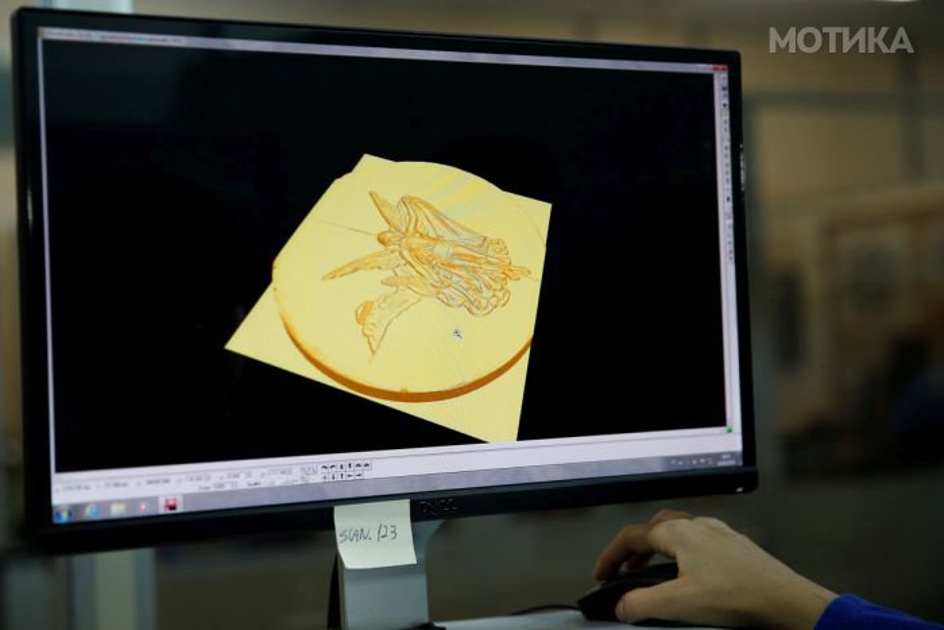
The computer monitor at x=370, y=274 — how long is it?
=> 50.9 cm
Quick one: depth of the computer monitor at x=370, y=274?
=> 106.3 cm
please estimate depth for the computer mouse at x=622, y=586
=> 112.1 cm
